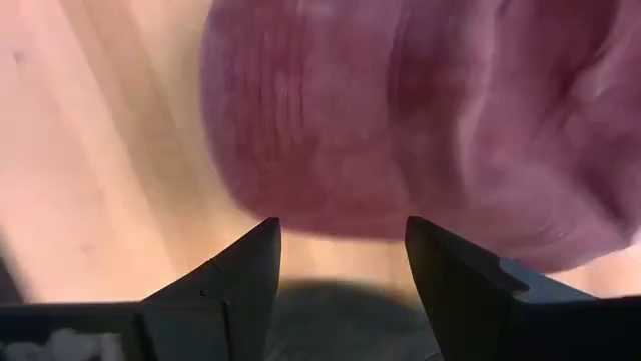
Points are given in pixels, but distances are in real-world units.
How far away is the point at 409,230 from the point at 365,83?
0.092m

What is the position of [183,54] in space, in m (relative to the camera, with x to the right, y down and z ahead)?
(-0.070, -0.065, 0.166)

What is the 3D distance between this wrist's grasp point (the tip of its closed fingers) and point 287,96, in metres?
0.087

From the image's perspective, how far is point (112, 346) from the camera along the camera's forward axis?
0.034 m

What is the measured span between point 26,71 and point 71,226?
0.092 meters

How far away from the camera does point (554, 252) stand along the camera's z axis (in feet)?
0.671

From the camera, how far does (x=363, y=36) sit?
15.8cm

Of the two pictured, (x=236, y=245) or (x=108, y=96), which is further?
(x=108, y=96)

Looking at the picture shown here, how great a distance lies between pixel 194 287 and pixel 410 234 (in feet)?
0.217

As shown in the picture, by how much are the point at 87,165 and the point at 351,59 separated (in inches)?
6.61

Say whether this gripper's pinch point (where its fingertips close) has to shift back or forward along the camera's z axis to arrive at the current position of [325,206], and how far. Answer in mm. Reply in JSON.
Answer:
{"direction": "forward", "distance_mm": 96}

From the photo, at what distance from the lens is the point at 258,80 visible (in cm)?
16.2

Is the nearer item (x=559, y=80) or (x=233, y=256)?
(x=233, y=256)

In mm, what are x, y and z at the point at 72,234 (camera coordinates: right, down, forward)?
(-155, 33, 202)

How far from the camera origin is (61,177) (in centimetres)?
19.4

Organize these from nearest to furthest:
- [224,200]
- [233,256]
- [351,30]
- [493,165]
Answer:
[233,256] < [351,30] < [493,165] < [224,200]

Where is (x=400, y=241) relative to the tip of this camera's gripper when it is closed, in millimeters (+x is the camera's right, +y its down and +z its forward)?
(47, 24, 123)

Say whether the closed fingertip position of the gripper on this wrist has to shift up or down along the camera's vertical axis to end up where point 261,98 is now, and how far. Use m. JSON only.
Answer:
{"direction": "up", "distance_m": 0.061}

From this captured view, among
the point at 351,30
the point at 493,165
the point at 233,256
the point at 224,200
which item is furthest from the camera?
the point at 224,200

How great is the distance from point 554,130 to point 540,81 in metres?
0.029

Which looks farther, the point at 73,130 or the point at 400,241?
the point at 400,241

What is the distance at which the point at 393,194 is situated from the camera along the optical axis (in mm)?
199

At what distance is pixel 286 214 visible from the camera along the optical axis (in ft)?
0.676

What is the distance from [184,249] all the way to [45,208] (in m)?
0.085

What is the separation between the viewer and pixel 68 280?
207 mm

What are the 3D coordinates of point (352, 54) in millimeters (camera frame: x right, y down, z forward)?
(16, -62, 160)

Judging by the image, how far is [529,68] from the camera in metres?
0.170
